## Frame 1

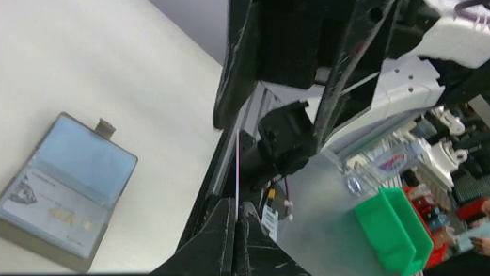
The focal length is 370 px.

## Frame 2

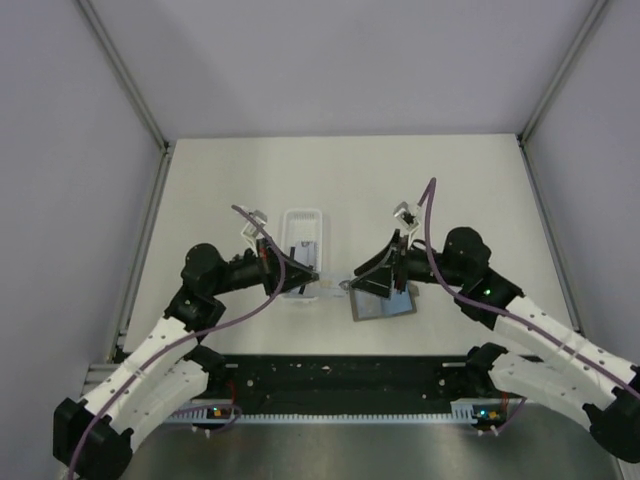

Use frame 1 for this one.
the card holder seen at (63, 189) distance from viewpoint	376 mm
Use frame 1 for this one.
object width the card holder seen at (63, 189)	99 mm
